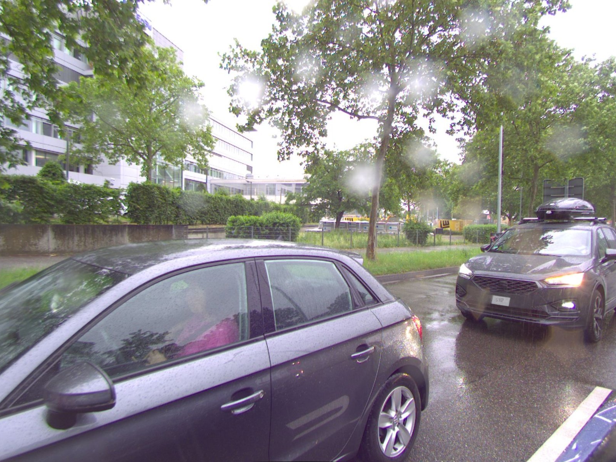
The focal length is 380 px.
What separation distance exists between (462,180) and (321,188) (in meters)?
11.5

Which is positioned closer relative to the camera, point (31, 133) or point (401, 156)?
point (401, 156)

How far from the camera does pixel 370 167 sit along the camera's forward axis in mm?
17491

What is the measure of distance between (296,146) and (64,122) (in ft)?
26.3

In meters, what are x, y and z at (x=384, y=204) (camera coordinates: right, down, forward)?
(6.72, -2.23, 33.71)

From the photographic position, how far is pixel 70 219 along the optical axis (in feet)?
50.5

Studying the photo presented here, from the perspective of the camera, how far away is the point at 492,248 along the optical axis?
6.79 meters

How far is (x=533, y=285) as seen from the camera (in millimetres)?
5320

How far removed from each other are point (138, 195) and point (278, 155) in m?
7.30

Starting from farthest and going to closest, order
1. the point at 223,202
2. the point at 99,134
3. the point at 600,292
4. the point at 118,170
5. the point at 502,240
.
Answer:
the point at 118,170 > the point at 99,134 > the point at 223,202 > the point at 502,240 > the point at 600,292

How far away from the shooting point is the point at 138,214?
17.2m

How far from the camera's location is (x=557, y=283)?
510 centimetres

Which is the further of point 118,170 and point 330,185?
point 118,170

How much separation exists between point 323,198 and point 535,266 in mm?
29676

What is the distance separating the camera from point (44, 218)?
1491 cm

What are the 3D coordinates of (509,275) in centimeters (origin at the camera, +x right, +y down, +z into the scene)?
(278, 60, 536)

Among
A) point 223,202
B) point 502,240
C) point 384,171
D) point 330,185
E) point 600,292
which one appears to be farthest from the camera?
point 330,185

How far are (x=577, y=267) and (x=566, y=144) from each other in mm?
21174

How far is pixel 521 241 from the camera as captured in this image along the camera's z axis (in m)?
7.50

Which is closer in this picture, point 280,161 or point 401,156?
point 280,161

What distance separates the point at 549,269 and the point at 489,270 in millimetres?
739

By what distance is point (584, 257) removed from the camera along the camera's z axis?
553cm

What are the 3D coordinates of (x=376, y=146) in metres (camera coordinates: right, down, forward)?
(3.01, -3.56, 16.86)
